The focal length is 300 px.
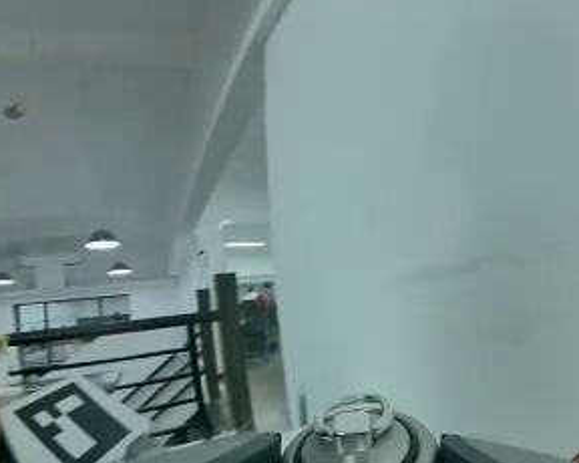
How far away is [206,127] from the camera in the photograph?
7.499 feet

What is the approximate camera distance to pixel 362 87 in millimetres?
655

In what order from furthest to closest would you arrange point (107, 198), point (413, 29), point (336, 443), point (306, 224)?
point (107, 198), point (306, 224), point (413, 29), point (336, 443)

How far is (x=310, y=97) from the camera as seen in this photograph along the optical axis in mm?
886

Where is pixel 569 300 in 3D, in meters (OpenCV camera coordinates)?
(0.315, 0.066, 0.245)

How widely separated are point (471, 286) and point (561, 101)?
27.6 cm

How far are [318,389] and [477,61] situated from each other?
32.54 inches

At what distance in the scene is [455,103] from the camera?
425 millimetres

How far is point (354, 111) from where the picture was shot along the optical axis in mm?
679

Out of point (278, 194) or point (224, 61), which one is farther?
point (224, 61)

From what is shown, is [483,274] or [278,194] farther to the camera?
[278,194]

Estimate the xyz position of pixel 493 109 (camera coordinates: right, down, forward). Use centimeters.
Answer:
(27.3, -18.5, 36.2)

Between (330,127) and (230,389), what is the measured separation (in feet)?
7.148

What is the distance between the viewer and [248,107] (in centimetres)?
182.5

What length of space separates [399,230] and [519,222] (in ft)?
0.746

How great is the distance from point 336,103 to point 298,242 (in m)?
0.396

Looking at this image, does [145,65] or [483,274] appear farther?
[145,65]

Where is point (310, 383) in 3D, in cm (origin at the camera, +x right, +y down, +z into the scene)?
(4.8, 43.9, 81.5)

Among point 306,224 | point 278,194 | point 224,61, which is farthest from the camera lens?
point 224,61

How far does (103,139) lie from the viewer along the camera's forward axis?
331.8 cm

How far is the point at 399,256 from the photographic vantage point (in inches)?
20.57

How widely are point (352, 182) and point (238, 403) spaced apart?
222.5 centimetres

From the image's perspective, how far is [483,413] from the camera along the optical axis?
1.058 feet
